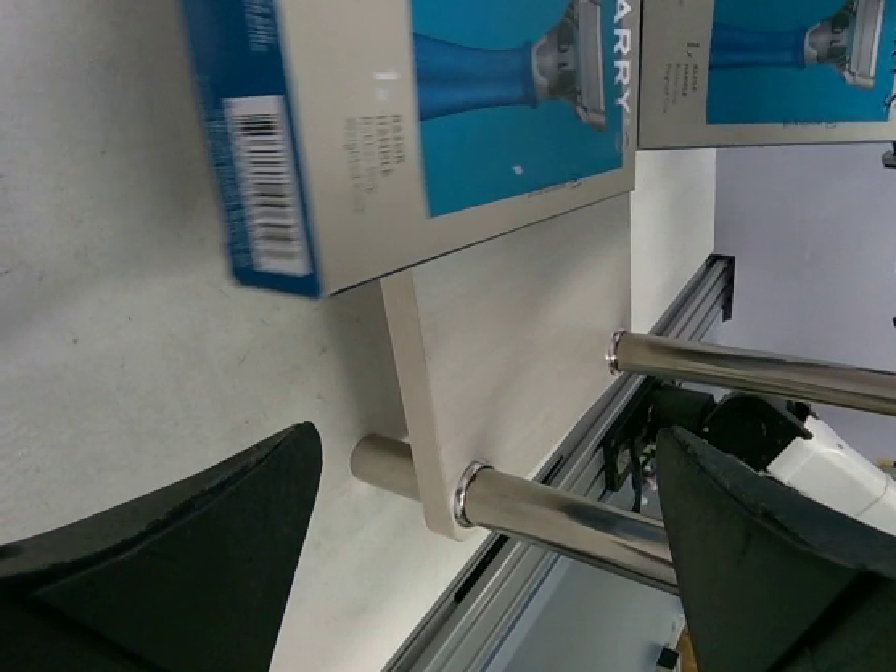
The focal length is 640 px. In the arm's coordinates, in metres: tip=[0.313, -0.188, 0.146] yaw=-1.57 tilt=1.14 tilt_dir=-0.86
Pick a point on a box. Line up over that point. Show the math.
Box: pixel (398, 119)
Going straight down, the gripper lands at: (174, 361)
Offset right in the image ≈ 0.014 m
Offset up in the image ≈ 0.074 m
Image right, in the arm's axes = (cos(yaw), sin(yaw)) = (cos(-1.57), sin(-1.57)) = (0.001, -1.000)
Image up, in the arm's axes = (-sin(yaw), cos(yaw)) = (1.000, 0.001)
Move = offset right × image right + offset up × image up = 0.014 × (0.001, -1.000) + 0.074 × (1.000, 0.001) = (0.074, -0.014) m
Goal = tip + move = (0.313, -0.188) + (0.074, -0.014) = (0.387, -0.202) m
Distance to move = √(0.074² + (-0.014)²) = 0.075 m
Lined up to begin with (within 0.02 m)? 0.075 ≥ 0.02, so no
